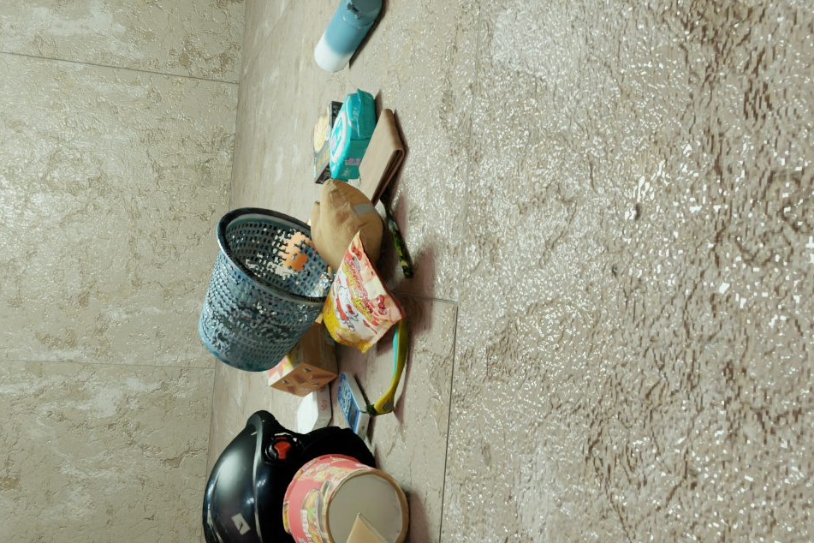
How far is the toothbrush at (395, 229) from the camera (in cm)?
105.3
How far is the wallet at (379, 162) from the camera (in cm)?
111.9
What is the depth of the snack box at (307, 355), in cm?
132.8
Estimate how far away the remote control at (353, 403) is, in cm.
115.2
